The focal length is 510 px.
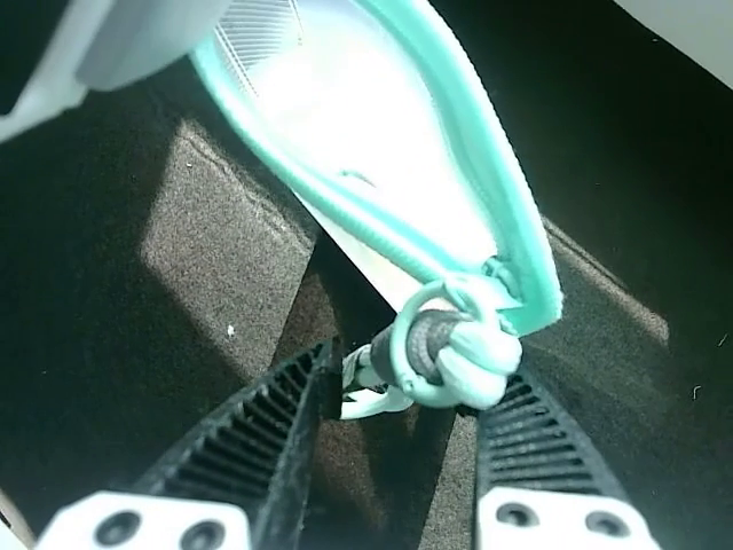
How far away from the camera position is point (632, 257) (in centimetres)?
32.2

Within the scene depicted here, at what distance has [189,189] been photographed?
31.4cm

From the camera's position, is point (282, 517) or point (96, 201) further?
point (96, 201)

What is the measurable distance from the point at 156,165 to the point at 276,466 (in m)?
0.274

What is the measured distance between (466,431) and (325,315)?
0.336 feet

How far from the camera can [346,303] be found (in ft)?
0.991

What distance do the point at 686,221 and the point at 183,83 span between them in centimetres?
33.4

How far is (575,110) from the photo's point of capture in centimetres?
34.7

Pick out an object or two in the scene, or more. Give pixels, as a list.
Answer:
- pouch [344,103]

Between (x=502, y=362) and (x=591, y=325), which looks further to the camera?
(x=591, y=325)

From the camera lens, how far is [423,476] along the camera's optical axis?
11.06 inches

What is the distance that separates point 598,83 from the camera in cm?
35.3

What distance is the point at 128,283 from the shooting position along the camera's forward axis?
0.972 feet

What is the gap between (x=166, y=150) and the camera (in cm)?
31.9

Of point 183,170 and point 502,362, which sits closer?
point 502,362

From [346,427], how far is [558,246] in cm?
16.8

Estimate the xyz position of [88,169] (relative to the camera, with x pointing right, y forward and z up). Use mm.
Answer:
(-176, 313, 64)

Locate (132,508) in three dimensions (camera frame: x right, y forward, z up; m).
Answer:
(-0.035, 0.072, -0.032)
